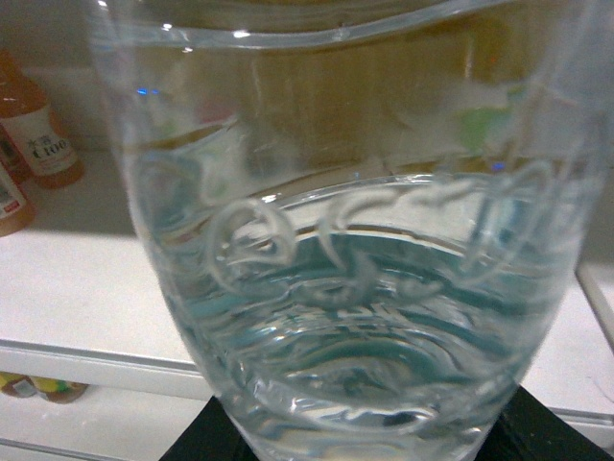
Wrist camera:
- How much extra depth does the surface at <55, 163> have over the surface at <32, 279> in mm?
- about 116 millimetres
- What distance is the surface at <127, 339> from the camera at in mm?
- about 327 millimetres
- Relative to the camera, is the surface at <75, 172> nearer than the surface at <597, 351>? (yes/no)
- no
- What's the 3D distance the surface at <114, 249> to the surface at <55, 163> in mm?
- about 190 millimetres
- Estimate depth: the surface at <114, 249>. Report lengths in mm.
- about 421 millimetres
